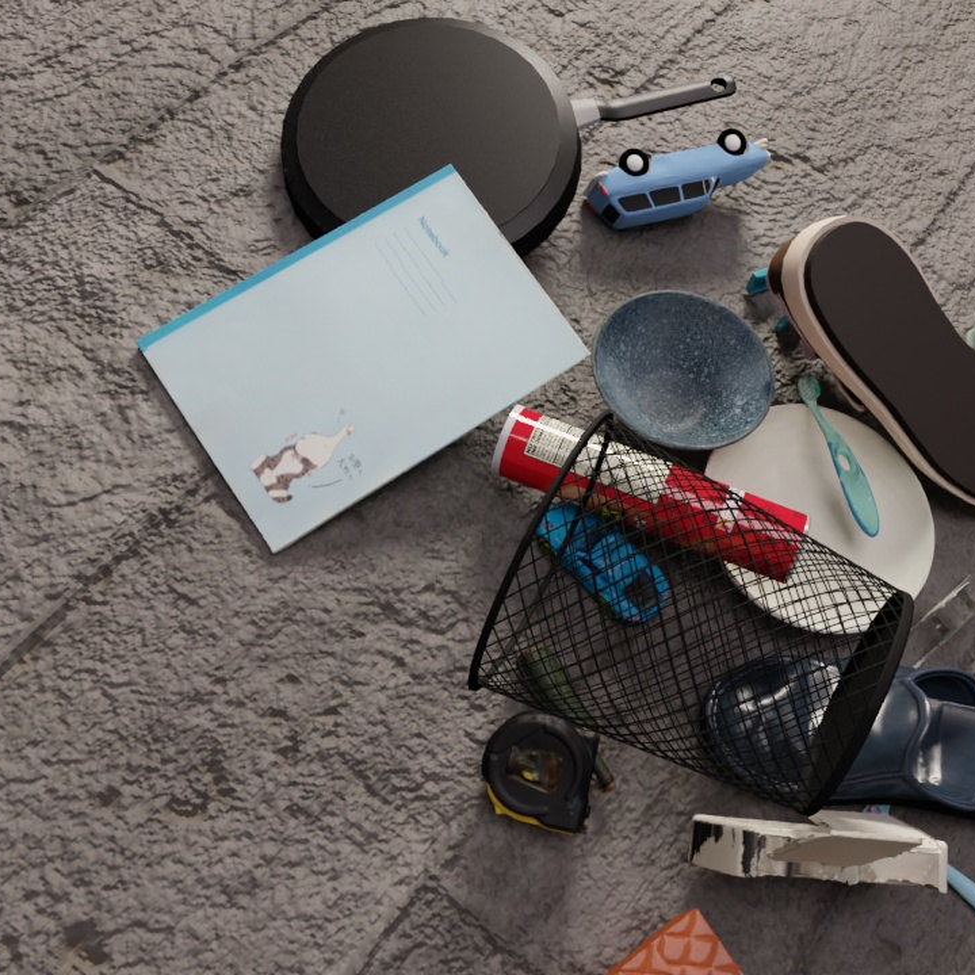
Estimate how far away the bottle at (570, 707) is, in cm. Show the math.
Opposite edges: (529, 646), (615, 786)
True size across the view ≈ 10.7 cm
Apparent size = √((615 - 529)² + (786 - 646)²) = 164 px
Focal length ≈ 1240 px
Depth = focal length × true size / apparent size = 1240 × 10.7 / 164 = 80.9 cm
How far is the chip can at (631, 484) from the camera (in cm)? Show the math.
Opposite edges: (497, 439), (798, 552)
True size across the view ≈ 21.9 cm
Apparent size = √((798 - 497)² + (552 - 439)²) = 322 px
Depth = focal length × true size / apparent size = 1240 × 21.9 / 322 = 84.3 cm
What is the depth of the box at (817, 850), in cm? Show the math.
Opposite edges: (690, 836), (947, 855)
True size across the view ≈ 15.3 cm
Apparent size = √((947 - 690)² + (855 - 836)²) = 258 px
Depth = focal length × true size / apparent size = 1240 × 15.3 / 258 = 73.5 cm
